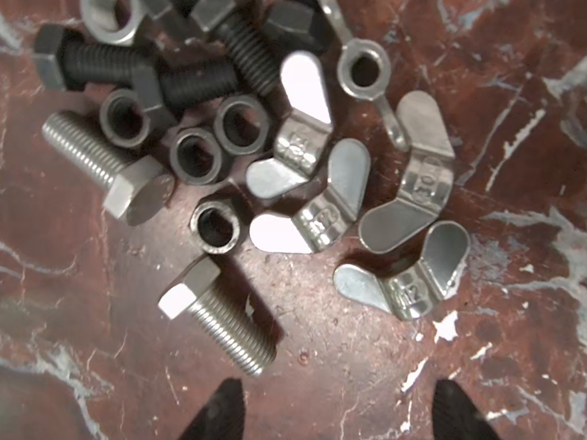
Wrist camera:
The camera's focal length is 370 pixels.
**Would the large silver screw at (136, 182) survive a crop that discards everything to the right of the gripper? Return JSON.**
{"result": "yes"}

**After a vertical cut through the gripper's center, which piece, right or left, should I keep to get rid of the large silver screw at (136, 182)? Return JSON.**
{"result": "right"}

